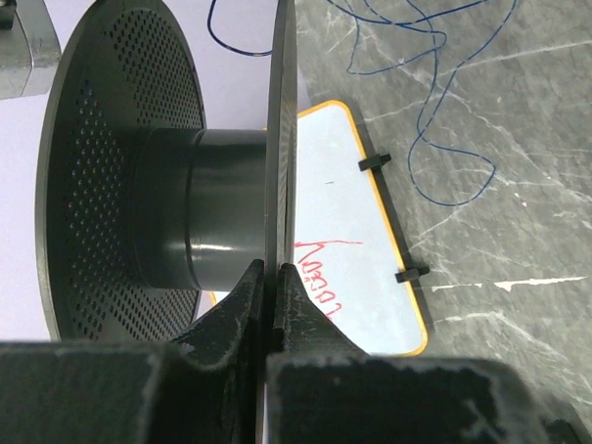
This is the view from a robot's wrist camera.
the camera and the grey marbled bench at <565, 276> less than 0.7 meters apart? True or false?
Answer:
true
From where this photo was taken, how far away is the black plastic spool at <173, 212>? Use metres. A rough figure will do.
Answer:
0.16
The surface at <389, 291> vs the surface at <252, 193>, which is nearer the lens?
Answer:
surface at <252, 193>
